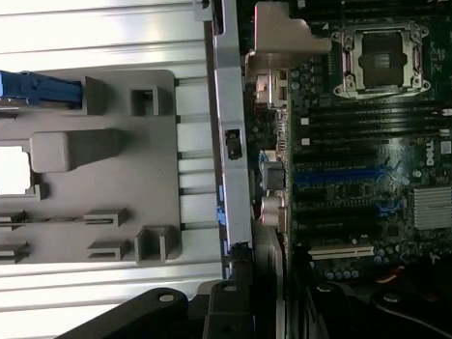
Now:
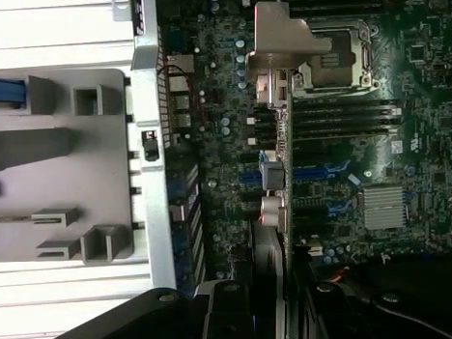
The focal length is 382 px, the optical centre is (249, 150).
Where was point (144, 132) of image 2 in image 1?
[228, 131]
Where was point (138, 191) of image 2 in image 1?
[186, 192]
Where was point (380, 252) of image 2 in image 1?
[428, 252]
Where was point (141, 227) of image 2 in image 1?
[189, 228]
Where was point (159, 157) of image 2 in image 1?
[242, 156]
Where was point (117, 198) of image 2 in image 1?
[166, 199]
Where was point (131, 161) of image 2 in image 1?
[181, 162]
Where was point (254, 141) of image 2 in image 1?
[308, 141]
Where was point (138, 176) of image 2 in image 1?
[190, 176]
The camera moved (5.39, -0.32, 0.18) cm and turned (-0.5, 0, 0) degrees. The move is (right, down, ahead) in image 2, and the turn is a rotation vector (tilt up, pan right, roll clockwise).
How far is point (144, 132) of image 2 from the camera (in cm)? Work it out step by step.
Match in image 1: (228, 131)
Lens distortion: small
Corrected for the turn = (228, 131) rotated by (0.5, 0, 0) degrees = (228, 128)
Parallax in x = 228 − 144 = 84 px
Pixels from centre = 228 − 249 = -21 px
Depth = (focal length × move right − pixels from centre × move ahead) ÷ parallax = (382 × 5.39 − (-21) × 0.18) ÷ 84 = (2058.98 − (-3.78)) ÷ 84 = 2062.76 ÷ 84 = 24.6 cm
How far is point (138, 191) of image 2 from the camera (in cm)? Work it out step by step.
Match in image 1: (186, 192)
Lens distortion: small
Corrected for the turn = (186, 192) rotated by (0.5, 0, 0) degrees = (186, 189)
Parallax in x = 186 − 138 = 48 px
Pixels from centre = 186 − 249 = -63 px
Depth = (focal length × move right − pixels from centre × move ahead) ÷ parallax = (382 × 5.39 − (-63) × 0.18) ÷ 48 = (2058.98 − (-11.34)) ÷ 48 = 2070.32 ÷ 48 = 43.1 cm
